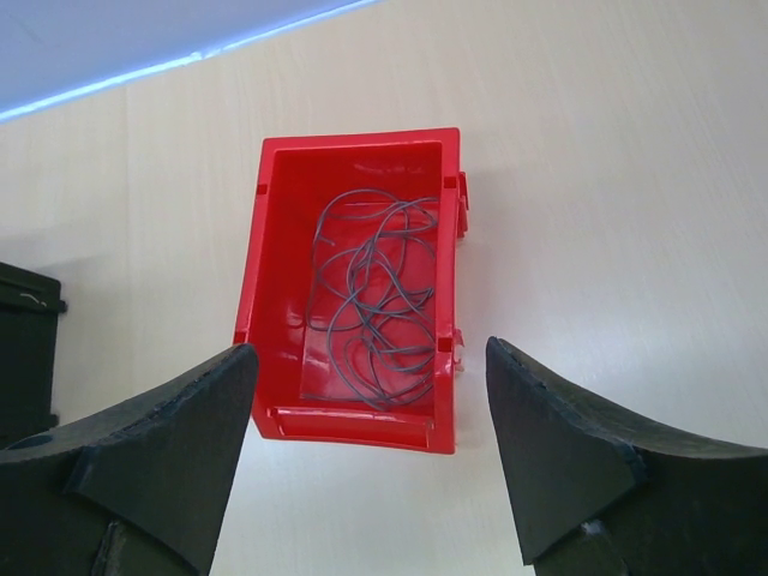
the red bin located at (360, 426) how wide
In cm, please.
The red bin located at (360, 426) is approximately 11.7 centimeters in width.

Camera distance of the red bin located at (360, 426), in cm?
The estimated depth of the red bin located at (360, 426) from the camera is 26.8 centimeters.

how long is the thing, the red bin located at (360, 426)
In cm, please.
The span of the red bin located at (360, 426) along its longest direction is 17.8 centimeters.

